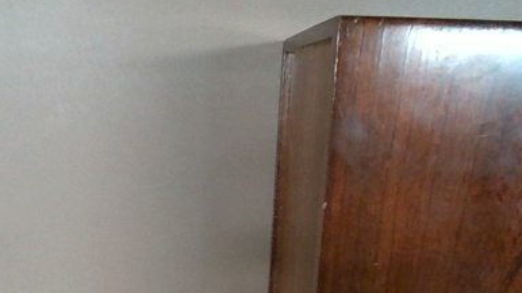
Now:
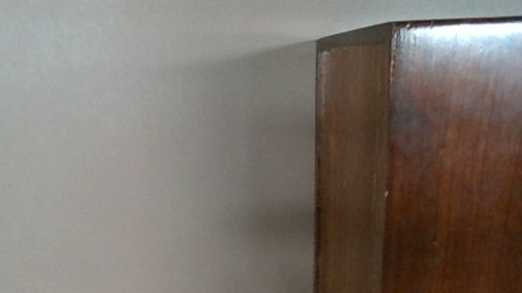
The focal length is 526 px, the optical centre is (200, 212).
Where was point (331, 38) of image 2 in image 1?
[295, 38]
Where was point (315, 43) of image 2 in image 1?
[282, 44]
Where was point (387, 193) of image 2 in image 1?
[326, 205]
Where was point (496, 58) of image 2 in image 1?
[452, 64]
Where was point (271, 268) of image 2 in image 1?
[223, 279]
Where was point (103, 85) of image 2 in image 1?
[56, 74]
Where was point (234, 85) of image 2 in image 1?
[194, 83]
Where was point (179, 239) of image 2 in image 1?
[127, 242]
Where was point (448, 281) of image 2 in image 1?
out of view
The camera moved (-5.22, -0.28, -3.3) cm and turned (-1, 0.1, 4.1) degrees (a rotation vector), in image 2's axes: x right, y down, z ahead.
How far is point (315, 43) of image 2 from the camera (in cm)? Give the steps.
Match in image 1: (282, 44)
Lens distortion: small
Corrected for the turn = (282, 44) rotated by (1, -0.1, -4.1) degrees = (269, 28)
Parallax in x = 269 − 315 = -46 px
Pixels from centre = 269 − 200 = 69 px
Depth = (focal length × move right − pixels from centre × move ahead) / parallax = (526 × (-5.22) − 69 × (-3.3)) / (-46) = (-2745.72 − (-227.7)) / (-46) = -2518.02 / (-46) = 54.7 cm
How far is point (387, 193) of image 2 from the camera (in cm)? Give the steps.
Match in image 1: (326, 205)
Lens distortion: small
Corrected for the turn = (326, 205) rotated by (1, -0.1, -4.1) degrees = (324, 187)
Parallax in x = 324 − 387 = -63 px
Pixels from centre = 324 − 200 = 124 px
Depth = (focal length × move right − pixels from centre × move ahead) / parallax = (526 × (-5.22) − 124 × (-3.3)) / (-63) = (-2745.72 − (-409.2)) / (-63) = -2336.52 / (-63) = 37.1 cm
